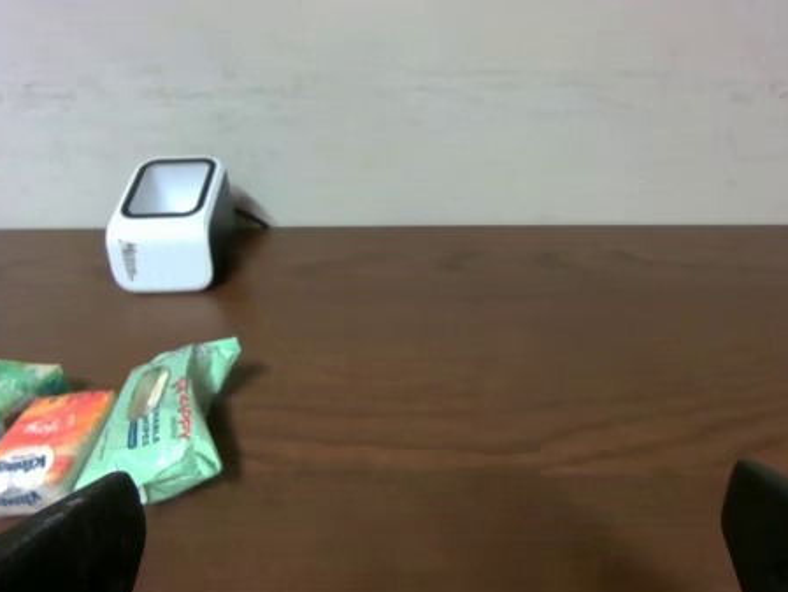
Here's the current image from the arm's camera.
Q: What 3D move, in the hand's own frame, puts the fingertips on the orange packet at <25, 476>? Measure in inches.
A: You'd move 7.9 inches to the left, 4.7 inches down and 5.9 inches forward.
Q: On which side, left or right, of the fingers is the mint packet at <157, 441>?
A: Should be left.
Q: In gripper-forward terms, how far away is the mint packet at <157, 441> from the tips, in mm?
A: Approx. 166 millimeters.
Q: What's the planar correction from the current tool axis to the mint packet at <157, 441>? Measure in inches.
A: To center the mint packet at <157, 441> on the tool axis, the gripper moves 5.5 inches to the left and 4.4 inches down.
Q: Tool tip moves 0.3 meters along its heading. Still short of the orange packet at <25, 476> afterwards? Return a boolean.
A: false
